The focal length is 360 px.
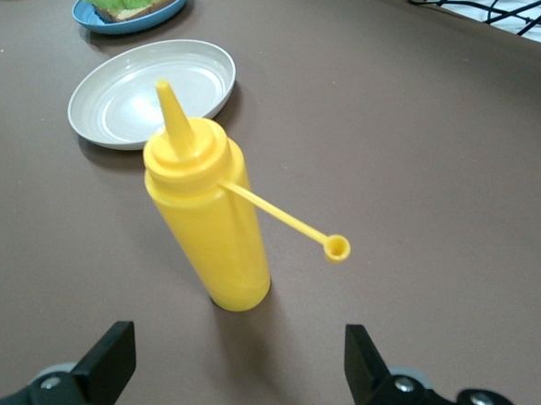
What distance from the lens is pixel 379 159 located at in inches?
13.32

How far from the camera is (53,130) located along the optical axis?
43.3 cm

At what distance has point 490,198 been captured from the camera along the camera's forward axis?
0.975 ft

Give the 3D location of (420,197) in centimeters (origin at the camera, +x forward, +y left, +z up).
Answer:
(30.6, -12.8, 0.4)

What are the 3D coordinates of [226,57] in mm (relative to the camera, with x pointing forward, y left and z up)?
(439, 54, 178)

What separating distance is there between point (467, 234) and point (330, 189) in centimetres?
11.5

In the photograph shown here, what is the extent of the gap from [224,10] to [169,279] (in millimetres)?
465

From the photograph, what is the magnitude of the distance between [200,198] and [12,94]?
0.501 metres

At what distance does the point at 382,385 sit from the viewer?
0.105 m

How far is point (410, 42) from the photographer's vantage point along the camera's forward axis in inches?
17.72

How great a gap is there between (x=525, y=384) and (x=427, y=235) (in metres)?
0.111

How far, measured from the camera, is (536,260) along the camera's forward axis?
26.0cm

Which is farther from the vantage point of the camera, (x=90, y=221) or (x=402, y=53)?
(x=402, y=53)

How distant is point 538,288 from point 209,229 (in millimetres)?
233

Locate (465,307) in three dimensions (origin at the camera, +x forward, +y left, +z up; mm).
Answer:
(247, -134, -72)

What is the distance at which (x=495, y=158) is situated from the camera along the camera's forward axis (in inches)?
12.68

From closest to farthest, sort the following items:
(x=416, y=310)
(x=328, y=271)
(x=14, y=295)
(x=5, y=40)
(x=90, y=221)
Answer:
(x=416, y=310) < (x=328, y=271) < (x=14, y=295) < (x=90, y=221) < (x=5, y=40)

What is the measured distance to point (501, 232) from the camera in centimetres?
27.7

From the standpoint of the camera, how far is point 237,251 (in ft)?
0.651

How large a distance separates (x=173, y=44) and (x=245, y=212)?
1.252ft

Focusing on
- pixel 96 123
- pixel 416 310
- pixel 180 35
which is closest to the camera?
pixel 416 310

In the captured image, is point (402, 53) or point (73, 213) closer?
point (73, 213)

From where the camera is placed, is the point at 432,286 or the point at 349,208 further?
the point at 349,208
